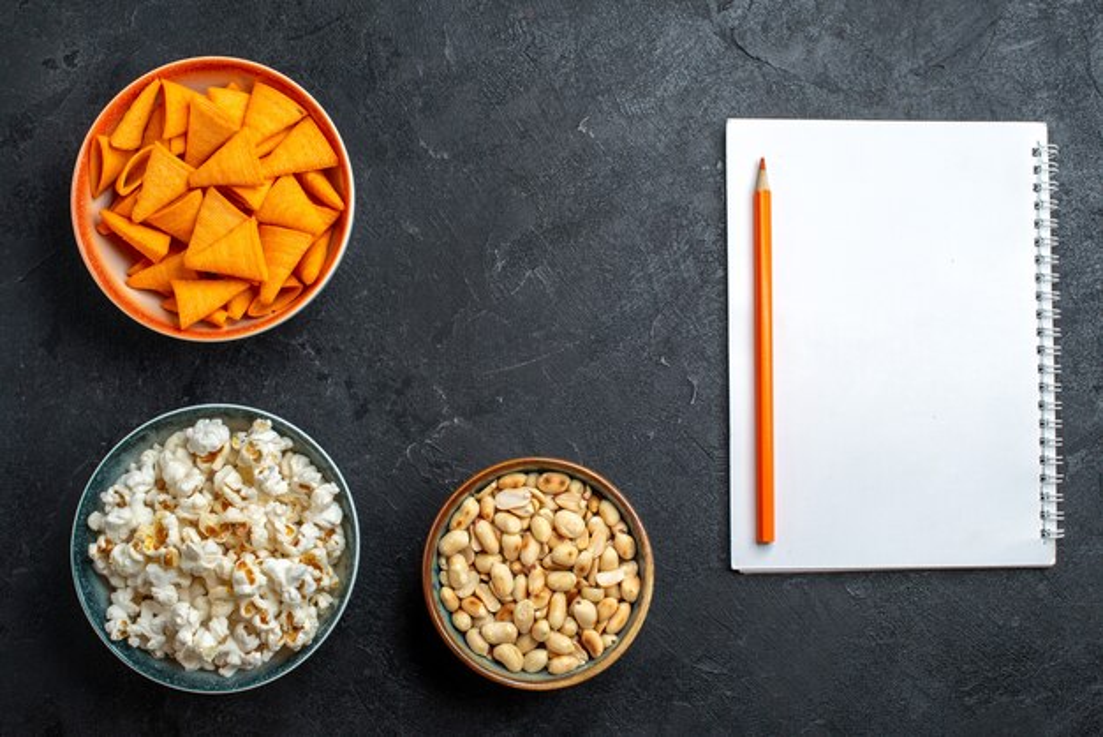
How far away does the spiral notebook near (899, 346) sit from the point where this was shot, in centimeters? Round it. About 79 centimeters from the camera.
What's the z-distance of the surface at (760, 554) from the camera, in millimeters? I'd say 786 millimeters.
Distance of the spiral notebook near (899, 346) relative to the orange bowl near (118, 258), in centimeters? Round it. They're about 37 centimeters apart.
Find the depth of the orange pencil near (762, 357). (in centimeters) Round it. It's about 78 centimeters away.
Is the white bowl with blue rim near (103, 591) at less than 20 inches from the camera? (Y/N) N
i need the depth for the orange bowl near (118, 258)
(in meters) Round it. It's 0.75 meters away.
